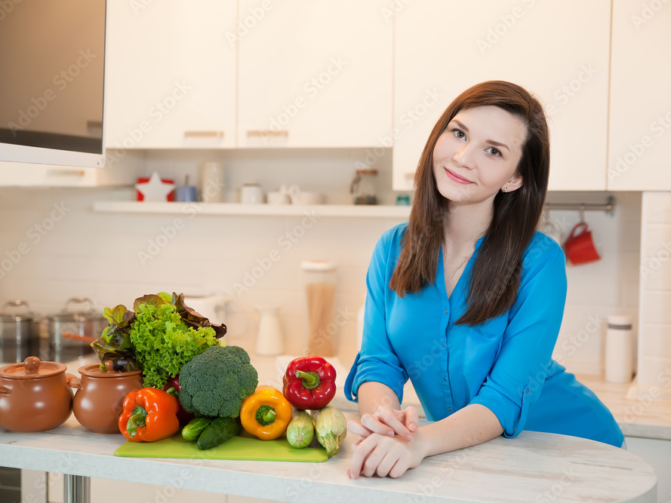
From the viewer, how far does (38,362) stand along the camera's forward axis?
112 cm

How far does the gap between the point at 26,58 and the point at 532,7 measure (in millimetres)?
1560

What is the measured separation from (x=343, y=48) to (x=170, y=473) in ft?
5.46

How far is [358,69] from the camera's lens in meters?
2.25

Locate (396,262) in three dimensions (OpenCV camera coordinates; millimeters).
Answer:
(140, 26, 1481)

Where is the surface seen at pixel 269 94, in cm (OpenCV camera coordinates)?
(-24, -56, 233)

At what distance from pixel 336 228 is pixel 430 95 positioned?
0.73 metres

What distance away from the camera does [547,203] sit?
2.39 m

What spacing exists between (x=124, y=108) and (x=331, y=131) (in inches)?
32.6

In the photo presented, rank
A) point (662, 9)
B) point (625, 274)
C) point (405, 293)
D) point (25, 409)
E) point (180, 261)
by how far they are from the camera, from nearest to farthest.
point (25, 409) < point (405, 293) < point (662, 9) < point (625, 274) < point (180, 261)

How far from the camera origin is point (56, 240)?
3001 millimetres

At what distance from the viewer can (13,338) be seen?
8.35 feet

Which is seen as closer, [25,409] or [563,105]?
[25,409]

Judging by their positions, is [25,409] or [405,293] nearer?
[25,409]

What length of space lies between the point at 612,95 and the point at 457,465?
4.82 ft

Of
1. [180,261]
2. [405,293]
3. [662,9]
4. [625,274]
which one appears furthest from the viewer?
[180,261]

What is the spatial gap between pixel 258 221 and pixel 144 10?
920 mm

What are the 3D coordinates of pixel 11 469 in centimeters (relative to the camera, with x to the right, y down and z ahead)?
(-116, 78, 234)

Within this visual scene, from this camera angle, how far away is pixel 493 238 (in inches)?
55.0

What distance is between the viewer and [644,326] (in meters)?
2.06

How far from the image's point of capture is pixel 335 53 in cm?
226

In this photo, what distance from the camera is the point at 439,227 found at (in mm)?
1447

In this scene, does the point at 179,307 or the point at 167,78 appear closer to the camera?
the point at 179,307
